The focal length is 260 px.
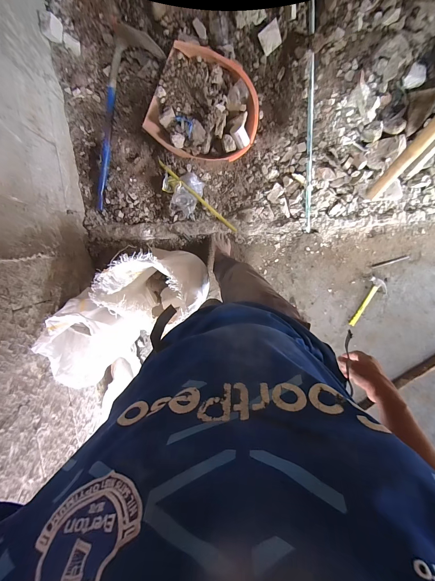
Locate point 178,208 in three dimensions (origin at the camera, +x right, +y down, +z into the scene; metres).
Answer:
(-0.184, -0.385, 1.203)

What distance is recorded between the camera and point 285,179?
3.909ft

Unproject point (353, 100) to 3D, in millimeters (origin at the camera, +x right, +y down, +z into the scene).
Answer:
(574, -799, 1083)

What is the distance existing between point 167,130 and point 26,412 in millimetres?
1112

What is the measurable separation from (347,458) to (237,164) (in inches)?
48.06

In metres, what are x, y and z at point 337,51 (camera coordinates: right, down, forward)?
(0.483, -0.962, 1.037)

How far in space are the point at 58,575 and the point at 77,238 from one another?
114.6 cm

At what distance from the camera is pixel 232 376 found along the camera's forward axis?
0.263m

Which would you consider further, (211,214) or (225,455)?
(211,214)

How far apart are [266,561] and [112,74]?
1424 millimetres

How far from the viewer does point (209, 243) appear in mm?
1243

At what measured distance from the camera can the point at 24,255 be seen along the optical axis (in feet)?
2.652

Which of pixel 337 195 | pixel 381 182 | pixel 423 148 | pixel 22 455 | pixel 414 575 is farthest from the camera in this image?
pixel 337 195

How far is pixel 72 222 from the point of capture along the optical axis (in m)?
1.071

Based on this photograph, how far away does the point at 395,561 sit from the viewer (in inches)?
5.15

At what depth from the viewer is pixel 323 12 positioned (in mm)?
1004

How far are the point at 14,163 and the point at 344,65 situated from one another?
1285 millimetres

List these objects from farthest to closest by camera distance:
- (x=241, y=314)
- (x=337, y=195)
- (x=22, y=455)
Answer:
1. (x=337, y=195)
2. (x=22, y=455)
3. (x=241, y=314)

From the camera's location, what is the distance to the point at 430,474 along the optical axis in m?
0.177

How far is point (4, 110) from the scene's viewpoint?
2.493 ft

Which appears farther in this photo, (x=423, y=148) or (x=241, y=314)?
(x=423, y=148)

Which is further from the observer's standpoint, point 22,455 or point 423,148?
point 423,148

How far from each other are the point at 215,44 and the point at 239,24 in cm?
11.3
